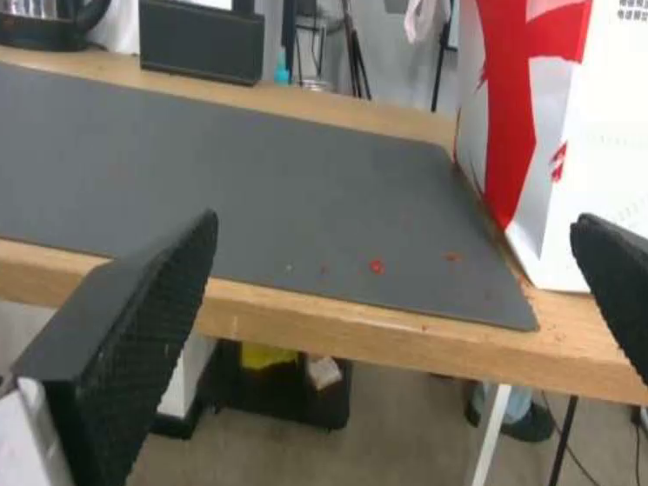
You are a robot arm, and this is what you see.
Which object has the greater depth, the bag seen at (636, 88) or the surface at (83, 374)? The bag seen at (636, 88)
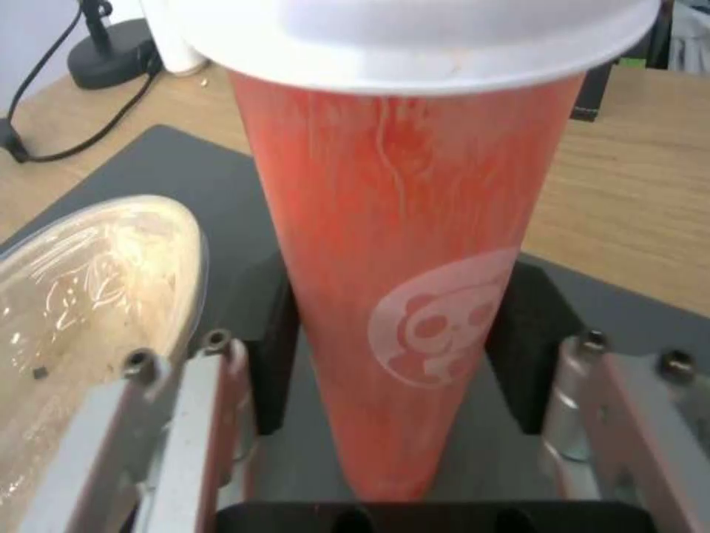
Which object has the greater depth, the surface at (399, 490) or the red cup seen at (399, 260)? The surface at (399, 490)
